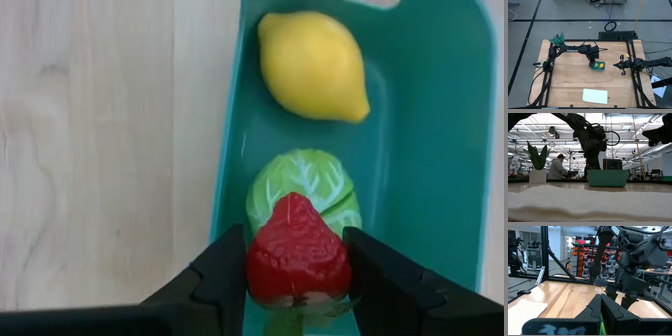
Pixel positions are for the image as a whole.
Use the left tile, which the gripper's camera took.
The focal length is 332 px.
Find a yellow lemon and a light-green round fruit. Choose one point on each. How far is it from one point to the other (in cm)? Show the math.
Yellow lemon: at (312, 66), depth ≈ 13.3 cm
Light-green round fruit: at (306, 184), depth ≈ 12.5 cm
Offset across the image ≈ 4.7 cm
Depth offset = 13.3 - 12.5 = 0.8 cm
Straight-line distance = √(offset across the image² + depth offset²) = √(4.7² + 0.8²) = 4.8 cm
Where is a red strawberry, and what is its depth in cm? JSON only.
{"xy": [294, 240], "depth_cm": 8.8}
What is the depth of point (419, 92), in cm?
16.8
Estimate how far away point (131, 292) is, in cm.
15.1
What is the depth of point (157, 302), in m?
0.061
